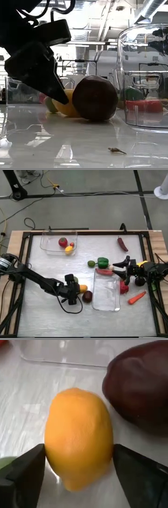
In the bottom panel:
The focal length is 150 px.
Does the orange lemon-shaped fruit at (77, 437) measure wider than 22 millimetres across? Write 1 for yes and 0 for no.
1
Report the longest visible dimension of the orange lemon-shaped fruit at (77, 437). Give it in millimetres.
74 millimetres
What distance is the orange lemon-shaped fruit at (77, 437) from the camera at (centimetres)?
9.3 centimetres
